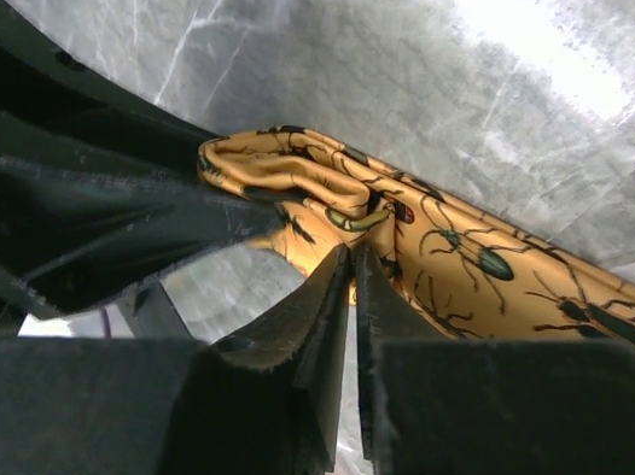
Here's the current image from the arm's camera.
**For alignment with the long mustard-gold fabric necktie, would you move the gripper left or right?**
right

**How much distance separates the camera from the long mustard-gold fabric necktie? (in inches) A rough figure will do. Number only.**
5

